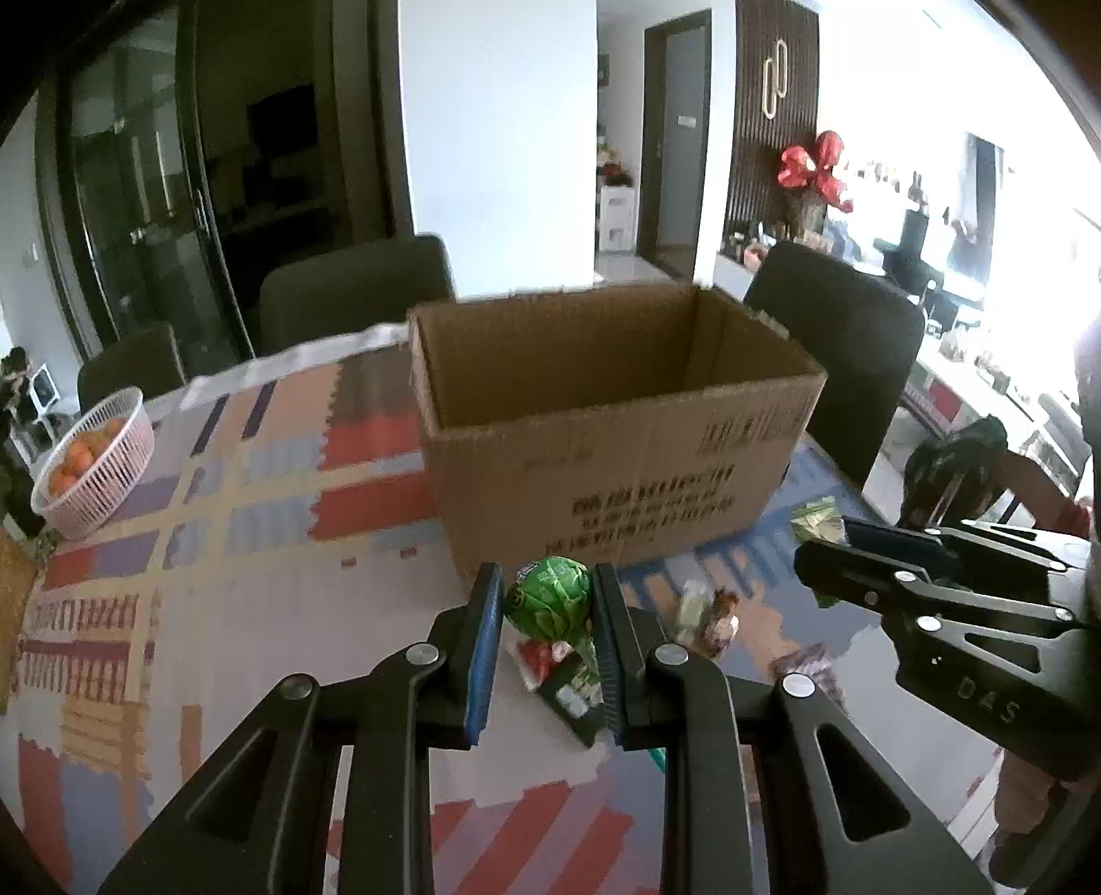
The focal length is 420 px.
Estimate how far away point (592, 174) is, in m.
1.126
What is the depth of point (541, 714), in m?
0.220
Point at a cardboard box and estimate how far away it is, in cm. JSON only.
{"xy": [617, 424], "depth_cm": 18.7}
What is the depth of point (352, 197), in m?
1.143
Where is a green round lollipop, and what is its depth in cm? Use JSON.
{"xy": [548, 597], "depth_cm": 10.6}
